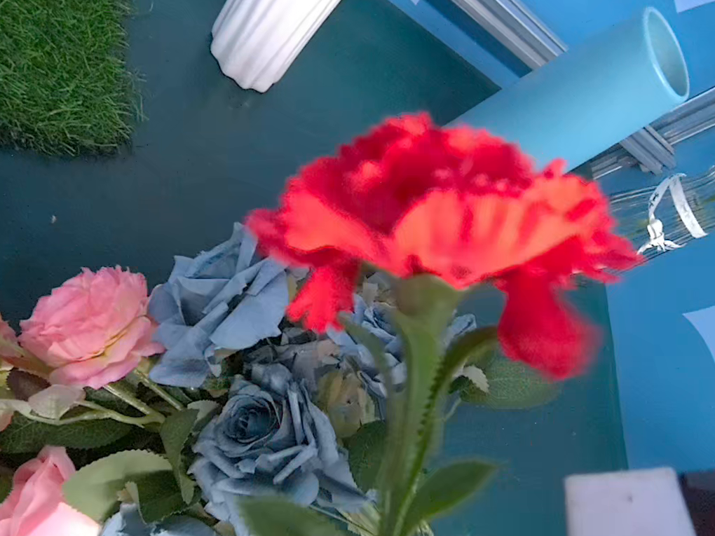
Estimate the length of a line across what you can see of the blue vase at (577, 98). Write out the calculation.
Physical span ≈ 7.6 cm
Edge pixels: (554, 59), (606, 148)
Span in pixels = √((606 - 554)² + (148 - 59)²) = 103 px
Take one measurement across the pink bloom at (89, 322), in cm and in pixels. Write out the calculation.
Physical span ≈ 4.8 cm
Edge pixels: (64, 283), (124, 374)
Span in pixels = √((124 - 64)² + (374 - 283)²) = 109 px
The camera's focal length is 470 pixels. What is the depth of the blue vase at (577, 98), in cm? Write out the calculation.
Depth = focal length × physical span / span in pixels = 470 × 7.6 / 103 = 34.7 cm
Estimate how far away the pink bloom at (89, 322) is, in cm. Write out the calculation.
Depth = focal length × physical span / span in pixels = 470 × 4.8 / 109 = 20.7 cm
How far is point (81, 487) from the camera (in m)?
0.21
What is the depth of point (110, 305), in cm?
22.1
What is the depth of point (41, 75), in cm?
26.8
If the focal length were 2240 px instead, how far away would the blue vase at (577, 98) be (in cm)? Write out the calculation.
Depth = focal length × physical span / span in pixels = 2240 × 7.6 / 103 = 165.3 cm
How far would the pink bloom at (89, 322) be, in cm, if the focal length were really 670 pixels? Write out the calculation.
Depth = focal length × physical span / span in pixels = 670 × 4.8 / 109 = 29.5 cm
